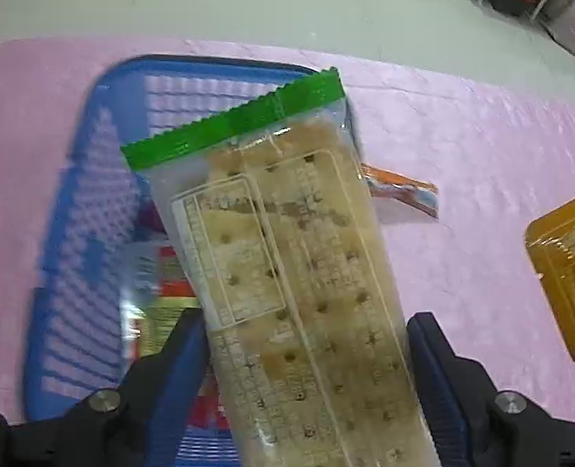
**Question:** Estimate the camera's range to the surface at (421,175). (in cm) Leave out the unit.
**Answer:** 40.9

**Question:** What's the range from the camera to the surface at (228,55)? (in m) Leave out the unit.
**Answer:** 0.449

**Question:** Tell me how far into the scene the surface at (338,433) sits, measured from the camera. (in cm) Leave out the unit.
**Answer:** 10.6

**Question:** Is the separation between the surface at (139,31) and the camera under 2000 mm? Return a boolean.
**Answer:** True

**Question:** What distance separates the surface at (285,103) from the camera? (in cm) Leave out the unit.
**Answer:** 12.5

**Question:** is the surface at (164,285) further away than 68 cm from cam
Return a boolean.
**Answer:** False

